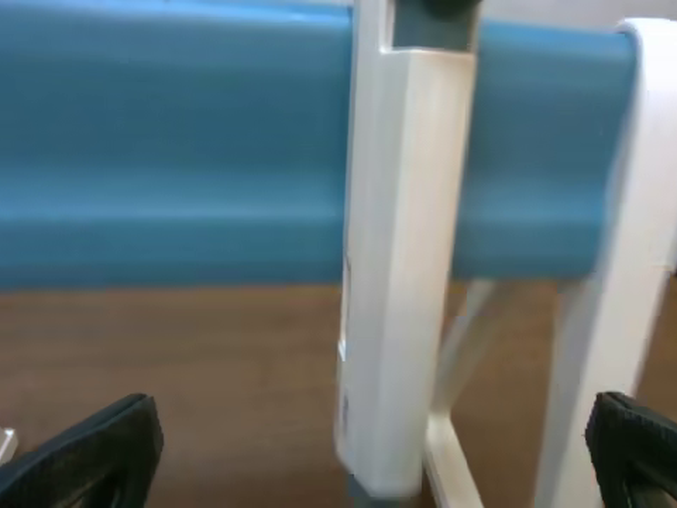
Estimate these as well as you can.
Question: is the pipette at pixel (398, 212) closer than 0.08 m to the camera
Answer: no

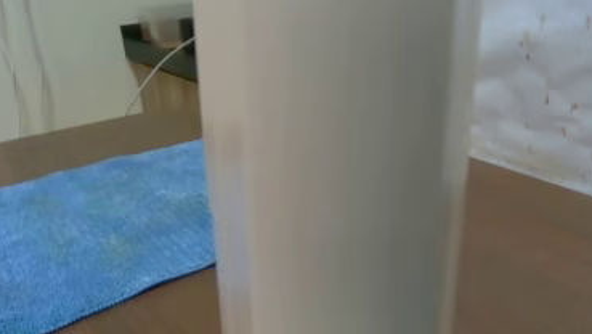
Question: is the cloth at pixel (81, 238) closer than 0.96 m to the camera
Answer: yes

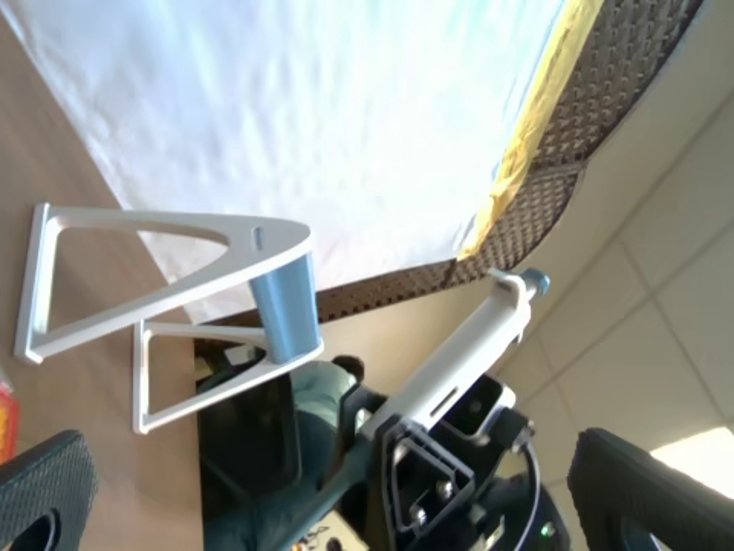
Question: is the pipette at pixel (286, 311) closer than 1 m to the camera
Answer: yes

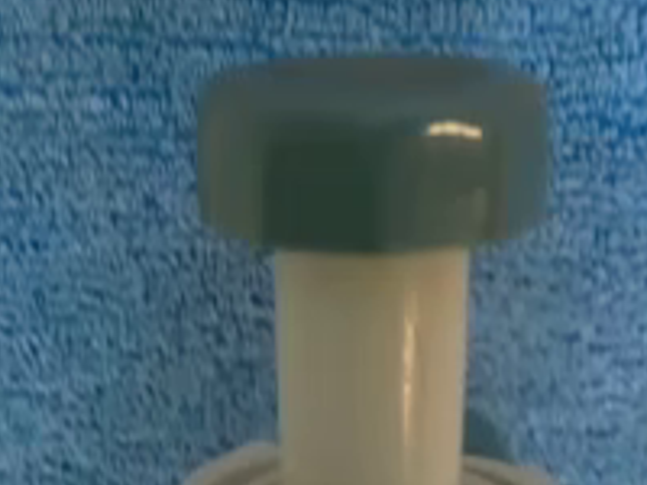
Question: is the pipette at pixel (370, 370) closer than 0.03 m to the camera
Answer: no

